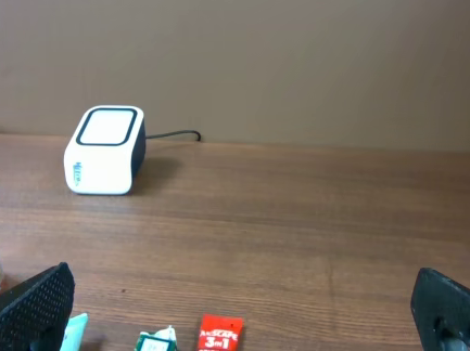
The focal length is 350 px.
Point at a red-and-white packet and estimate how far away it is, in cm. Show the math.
Location: (220, 328)
Edges: (200, 332), (238, 336)
Span in pixels = √((238 - 200)² + (336 - 332)²) = 38 px
Real span ≈ 3.0 cm
Distance from the camera = focal length · real span / span in pixels = 350 · 3.0 / 38 = 27.6 cm
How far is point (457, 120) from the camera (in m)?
0.594
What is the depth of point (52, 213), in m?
0.433
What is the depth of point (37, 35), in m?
0.583
